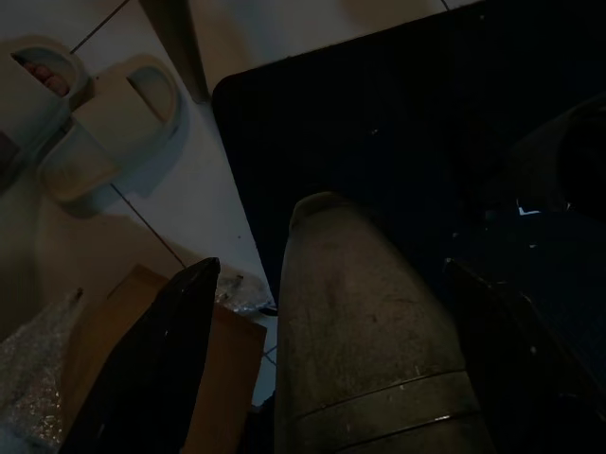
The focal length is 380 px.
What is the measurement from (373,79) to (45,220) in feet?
1.82

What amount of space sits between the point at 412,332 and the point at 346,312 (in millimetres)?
23

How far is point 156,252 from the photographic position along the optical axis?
63.2cm

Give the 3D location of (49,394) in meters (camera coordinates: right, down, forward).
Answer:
(-0.254, 0.173, 0.390)

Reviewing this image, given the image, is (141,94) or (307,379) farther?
(141,94)

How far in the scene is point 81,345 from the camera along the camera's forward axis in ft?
1.48

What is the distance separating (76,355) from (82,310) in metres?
0.11

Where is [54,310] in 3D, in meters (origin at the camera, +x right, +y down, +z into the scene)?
(-0.305, 0.107, 0.476)

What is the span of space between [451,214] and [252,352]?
380 millimetres

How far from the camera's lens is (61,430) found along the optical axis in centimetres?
37.7

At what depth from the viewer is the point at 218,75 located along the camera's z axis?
23.20 inches

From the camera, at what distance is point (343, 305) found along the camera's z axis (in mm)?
136

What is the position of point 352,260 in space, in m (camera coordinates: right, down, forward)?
(0.021, 0.015, 0.159)

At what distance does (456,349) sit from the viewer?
117mm

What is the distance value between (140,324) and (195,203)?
582 mm

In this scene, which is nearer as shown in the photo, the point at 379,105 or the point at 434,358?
the point at 434,358

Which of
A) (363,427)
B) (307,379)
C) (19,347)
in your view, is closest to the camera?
(363,427)

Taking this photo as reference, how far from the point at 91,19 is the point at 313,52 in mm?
332

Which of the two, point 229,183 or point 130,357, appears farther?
point 229,183

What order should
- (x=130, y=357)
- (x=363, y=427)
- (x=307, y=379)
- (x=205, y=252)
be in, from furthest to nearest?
(x=205, y=252) → (x=307, y=379) → (x=363, y=427) → (x=130, y=357)

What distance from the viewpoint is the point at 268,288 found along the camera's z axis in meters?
0.67

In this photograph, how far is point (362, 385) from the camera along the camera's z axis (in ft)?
0.36

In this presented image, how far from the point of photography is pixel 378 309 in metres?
0.13
